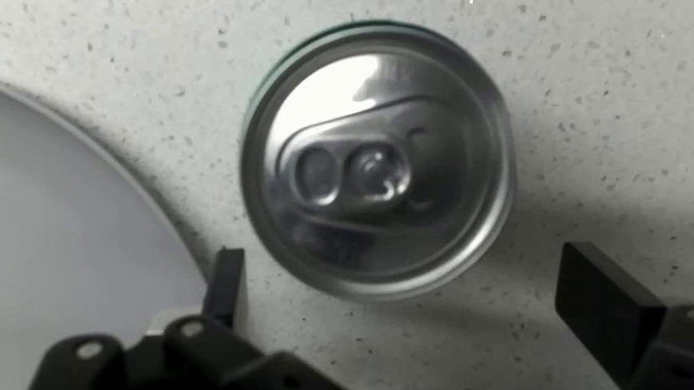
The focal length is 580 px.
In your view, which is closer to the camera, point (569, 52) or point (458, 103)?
point (458, 103)

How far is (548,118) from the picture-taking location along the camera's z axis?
0.715 feet

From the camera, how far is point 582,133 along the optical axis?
0.721 feet

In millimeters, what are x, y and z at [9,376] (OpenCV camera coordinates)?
(-139, 75, 227)

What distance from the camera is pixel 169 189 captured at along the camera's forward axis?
0.714ft

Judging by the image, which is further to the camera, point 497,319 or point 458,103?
point 497,319

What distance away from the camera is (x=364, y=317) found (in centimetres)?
23.2

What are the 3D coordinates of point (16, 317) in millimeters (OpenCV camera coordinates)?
(-133, 49, 222)

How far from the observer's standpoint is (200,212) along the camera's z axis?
0.722ft

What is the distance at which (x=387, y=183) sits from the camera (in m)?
0.114

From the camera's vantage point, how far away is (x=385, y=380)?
238mm

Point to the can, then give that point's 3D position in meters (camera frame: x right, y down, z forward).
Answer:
[376,161], at (0.005, -0.007, 0.113)

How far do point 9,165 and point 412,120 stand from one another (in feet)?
0.554

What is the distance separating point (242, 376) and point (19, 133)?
0.161 metres

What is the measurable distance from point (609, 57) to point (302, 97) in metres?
0.147

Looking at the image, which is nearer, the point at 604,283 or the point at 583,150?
the point at 604,283

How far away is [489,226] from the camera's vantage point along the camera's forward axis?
4.70 inches

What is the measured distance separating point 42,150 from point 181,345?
13.7 centimetres
